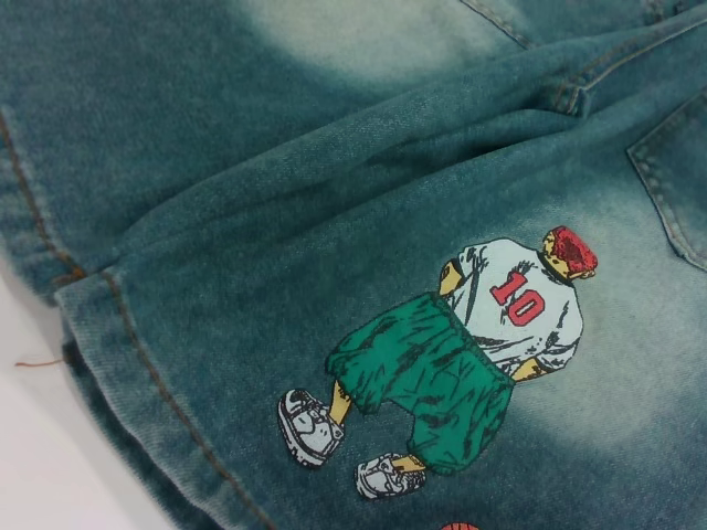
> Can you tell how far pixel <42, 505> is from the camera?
18.3 cm
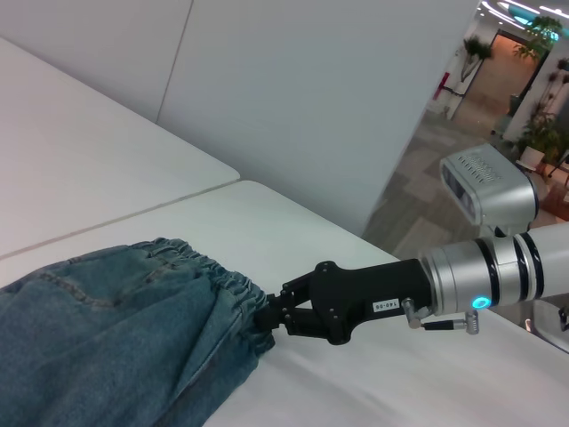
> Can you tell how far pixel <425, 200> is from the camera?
323.6 cm
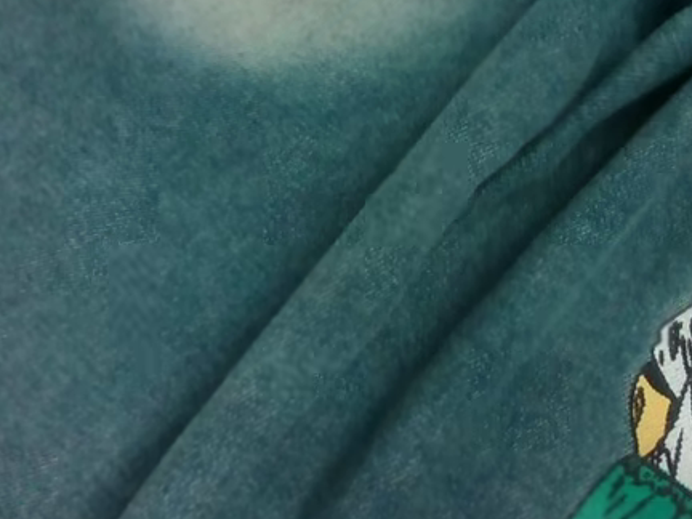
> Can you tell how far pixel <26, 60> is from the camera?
24.3 cm
